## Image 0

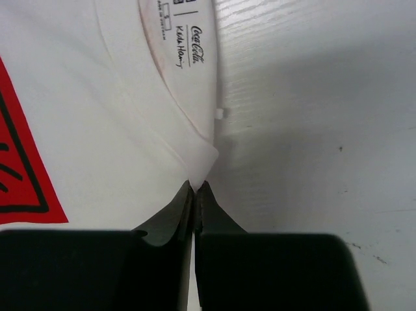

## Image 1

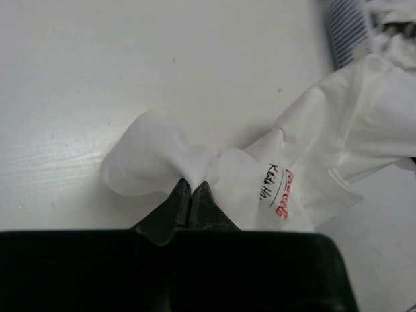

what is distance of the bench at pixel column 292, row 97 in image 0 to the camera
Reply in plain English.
The camera sees the bench at pixel column 292, row 97 in image 0 at a depth of 13.2cm.
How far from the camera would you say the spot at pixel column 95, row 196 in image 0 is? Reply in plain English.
The distance from the camera to the spot at pixel column 95, row 196 in image 0 is 18.1cm.
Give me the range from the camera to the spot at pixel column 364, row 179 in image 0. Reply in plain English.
The distance between the lens and the spot at pixel column 364, row 179 in image 0 is 14.3cm.
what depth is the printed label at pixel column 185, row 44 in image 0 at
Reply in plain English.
The camera sees the printed label at pixel column 185, row 44 in image 0 at a depth of 12.5cm.
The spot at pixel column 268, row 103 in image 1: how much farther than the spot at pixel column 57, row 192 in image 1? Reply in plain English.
The distance from the camera to the spot at pixel column 268, row 103 in image 1 exceeds that to the spot at pixel column 57, row 192 in image 1 by 17.1cm.
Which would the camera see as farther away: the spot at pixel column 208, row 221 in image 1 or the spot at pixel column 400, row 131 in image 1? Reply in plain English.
Between the spot at pixel column 208, row 221 in image 1 and the spot at pixel column 400, row 131 in image 1, the object deeper in the scene is the spot at pixel column 400, row 131 in image 1.
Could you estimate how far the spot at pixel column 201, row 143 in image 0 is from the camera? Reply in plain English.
Measured from the camera, the spot at pixel column 201, row 143 in image 0 is 14.2cm away.
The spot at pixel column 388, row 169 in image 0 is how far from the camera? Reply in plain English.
The depth of the spot at pixel column 388, row 169 in image 0 is 13.8cm.
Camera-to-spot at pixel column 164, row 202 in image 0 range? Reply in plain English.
Measured from the camera, the spot at pixel column 164, row 202 in image 0 is 17.3cm away.
